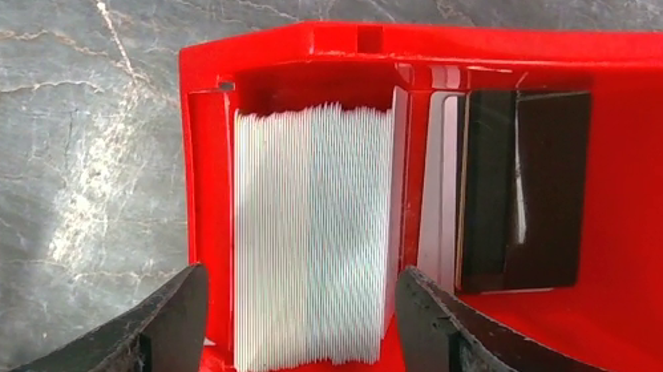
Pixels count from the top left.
Prompt: What forward distance along the gripper's pointing direction separates the fingertips from the small red bin @ (645,314)? Give it in mm.
Response: 14

Prompt: Sideways move to line up with the small red bin @ (645,314), please. Give it in mm. Positive means left.
Response: -133

